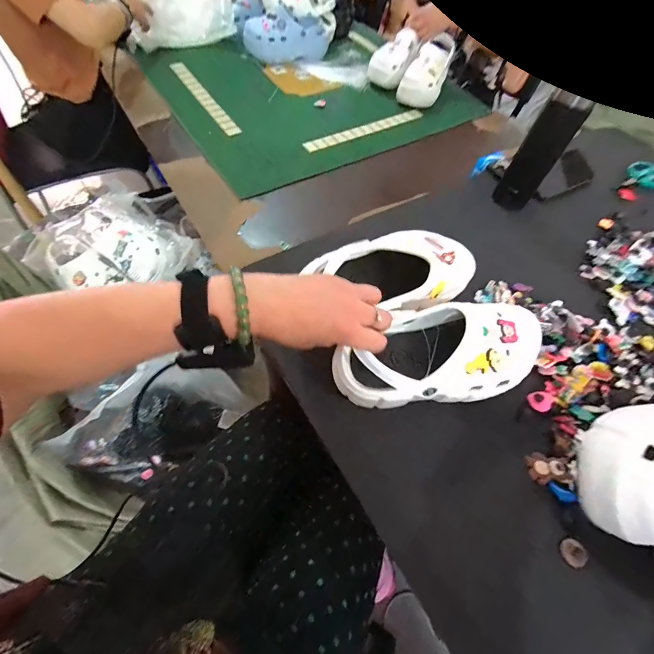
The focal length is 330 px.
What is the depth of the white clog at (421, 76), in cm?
97.3
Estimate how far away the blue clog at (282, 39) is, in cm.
106.0
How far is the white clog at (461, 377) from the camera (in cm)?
37.6
